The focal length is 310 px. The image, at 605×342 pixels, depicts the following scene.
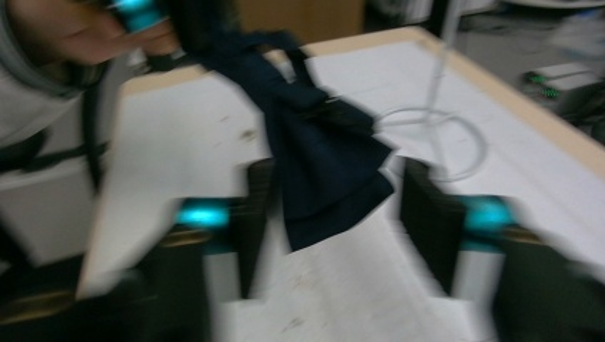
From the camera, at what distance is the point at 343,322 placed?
0.234 m

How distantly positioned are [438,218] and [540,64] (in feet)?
7.422

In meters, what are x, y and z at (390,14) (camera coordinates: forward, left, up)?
(2.055, -0.581, 1.035)

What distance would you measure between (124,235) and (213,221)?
282mm

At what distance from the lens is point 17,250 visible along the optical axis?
0.543m

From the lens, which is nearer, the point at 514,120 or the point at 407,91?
the point at 514,120

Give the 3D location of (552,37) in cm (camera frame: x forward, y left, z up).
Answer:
(200.9, -163.0, 86.5)

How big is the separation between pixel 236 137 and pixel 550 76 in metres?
1.598

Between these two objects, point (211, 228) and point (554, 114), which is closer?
point (211, 228)

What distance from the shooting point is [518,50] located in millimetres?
1917

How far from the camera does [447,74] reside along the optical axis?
0.483 m

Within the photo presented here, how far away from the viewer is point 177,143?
0.397m

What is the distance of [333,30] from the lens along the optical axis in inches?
81.22

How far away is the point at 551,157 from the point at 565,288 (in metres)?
0.376

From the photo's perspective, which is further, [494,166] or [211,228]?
[494,166]

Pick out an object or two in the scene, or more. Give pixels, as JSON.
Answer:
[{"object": "small dark navy bow tie", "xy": [321, 171]}]

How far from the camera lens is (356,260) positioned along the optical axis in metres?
0.270

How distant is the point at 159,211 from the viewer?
1.050 feet
